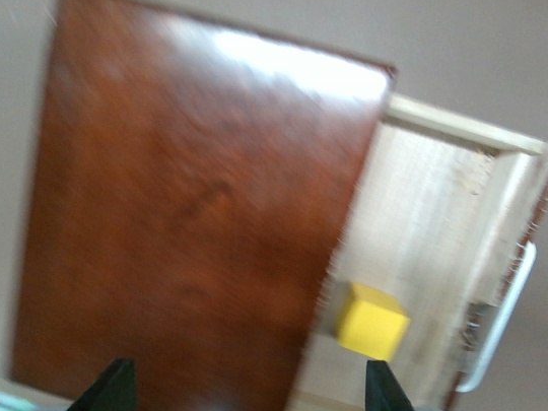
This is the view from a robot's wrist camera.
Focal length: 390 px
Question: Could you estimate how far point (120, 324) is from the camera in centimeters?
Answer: 33.0 centimetres

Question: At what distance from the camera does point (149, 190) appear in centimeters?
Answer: 30.9 centimetres

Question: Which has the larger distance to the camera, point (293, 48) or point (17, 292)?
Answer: Point (17, 292)

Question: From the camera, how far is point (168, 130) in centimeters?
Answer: 30.0 centimetres

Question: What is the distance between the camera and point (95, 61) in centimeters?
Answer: 29.8 centimetres

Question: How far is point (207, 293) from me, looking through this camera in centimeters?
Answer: 31.8 centimetres

